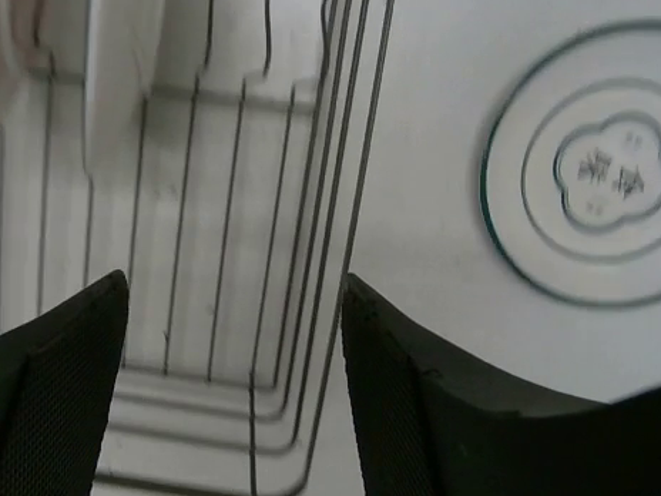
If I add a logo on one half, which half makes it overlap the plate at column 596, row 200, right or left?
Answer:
right
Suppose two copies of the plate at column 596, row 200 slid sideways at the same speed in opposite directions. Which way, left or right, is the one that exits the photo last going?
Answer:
left
